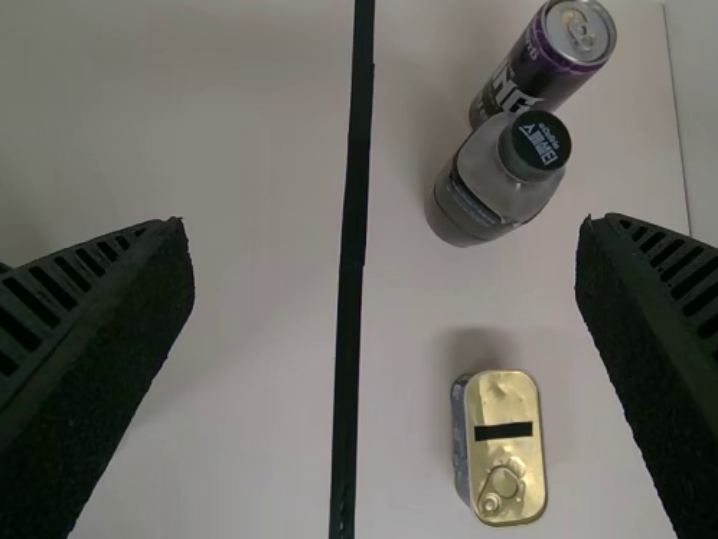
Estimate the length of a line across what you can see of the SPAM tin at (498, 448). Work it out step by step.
Real size ≈ 6.2 cm
Opposite edges: (455, 452), (543, 444)
Size in the image = √((543 - 455)² + (452 - 444)²) = 88 px
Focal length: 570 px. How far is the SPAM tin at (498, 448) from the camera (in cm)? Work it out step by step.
Distance = focal length × real size / size in the image = 570 × 6.2 / 88 = 40.2 cm
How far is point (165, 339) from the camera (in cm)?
9.9
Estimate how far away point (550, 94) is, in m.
0.401
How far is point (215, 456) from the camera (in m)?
0.388
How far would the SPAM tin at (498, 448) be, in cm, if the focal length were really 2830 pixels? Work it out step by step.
Distance = focal length × real size / size in the image = 2830 × 6.2 / 88 = 199.4 cm
